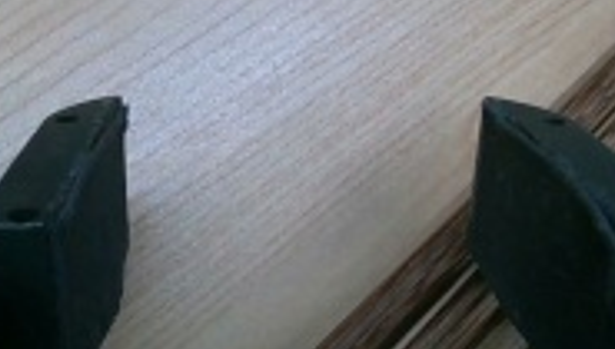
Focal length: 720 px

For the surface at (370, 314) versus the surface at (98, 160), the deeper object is the surface at (370, 314).
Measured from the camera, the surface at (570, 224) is 7.7 centimetres away.
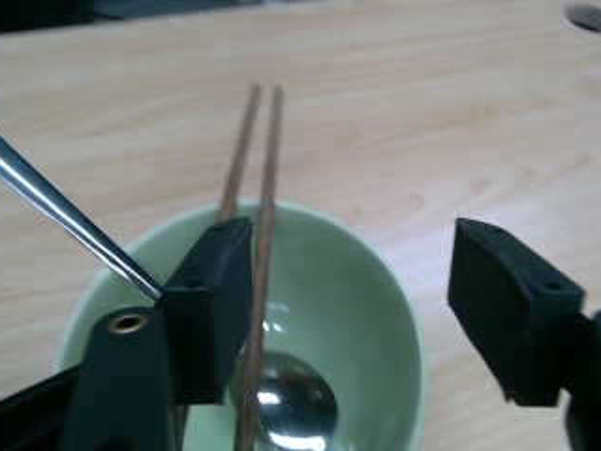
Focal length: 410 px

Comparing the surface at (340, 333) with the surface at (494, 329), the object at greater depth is the surface at (340, 333).
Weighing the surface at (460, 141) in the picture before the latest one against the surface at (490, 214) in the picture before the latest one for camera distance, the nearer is the surface at (490, 214) in the picture before the latest one.
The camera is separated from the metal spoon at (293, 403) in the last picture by 16.0 centimetres.
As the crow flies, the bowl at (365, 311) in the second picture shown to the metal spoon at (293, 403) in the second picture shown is 4.6 centimetres.
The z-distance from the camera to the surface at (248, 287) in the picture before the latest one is 11.0 centimetres.
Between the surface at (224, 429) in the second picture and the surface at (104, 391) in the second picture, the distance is 13.8 centimetres.
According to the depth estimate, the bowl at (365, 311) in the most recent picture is 16.6 centimetres from the camera.
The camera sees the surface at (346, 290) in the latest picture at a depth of 17.2 centimetres.
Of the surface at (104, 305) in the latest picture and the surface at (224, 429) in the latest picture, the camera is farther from the surface at (224, 429) in the latest picture.
